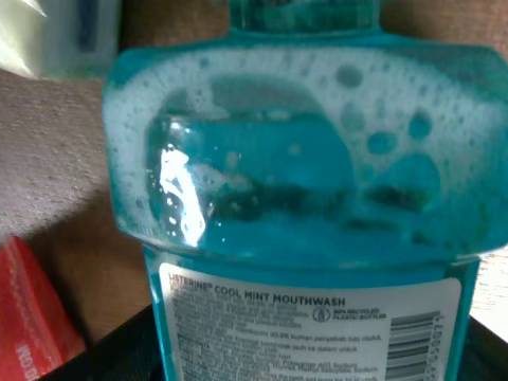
1. Distance from the end of the fingers to the mouthwash bottle, please.
[A] 6.2 cm
[B] 3.0 cm
A
